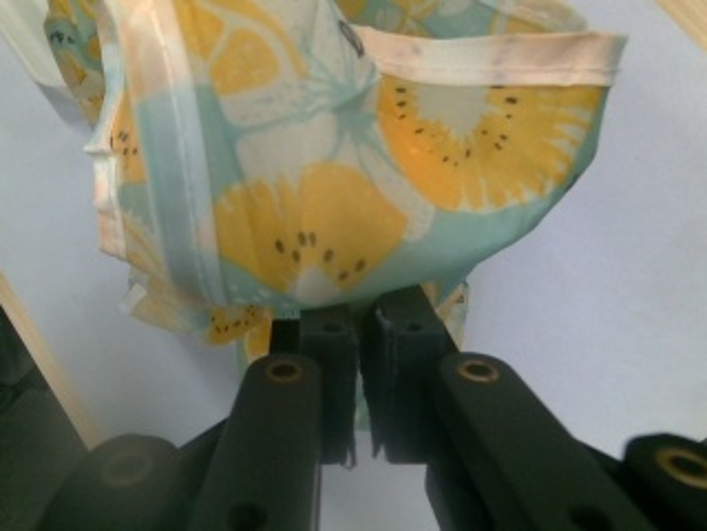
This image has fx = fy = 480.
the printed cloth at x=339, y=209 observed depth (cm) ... 8.6
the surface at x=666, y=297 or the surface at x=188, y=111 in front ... surface at x=188, y=111
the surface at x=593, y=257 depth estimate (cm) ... 33.8
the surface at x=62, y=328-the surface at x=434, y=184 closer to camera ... surface at x=434, y=184
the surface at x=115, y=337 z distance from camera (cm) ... 33.0
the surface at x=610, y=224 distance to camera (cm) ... 34.1
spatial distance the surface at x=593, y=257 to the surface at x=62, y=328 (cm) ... 37.7
